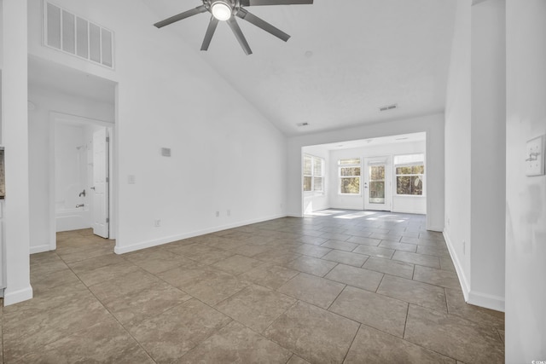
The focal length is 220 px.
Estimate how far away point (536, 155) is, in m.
0.715
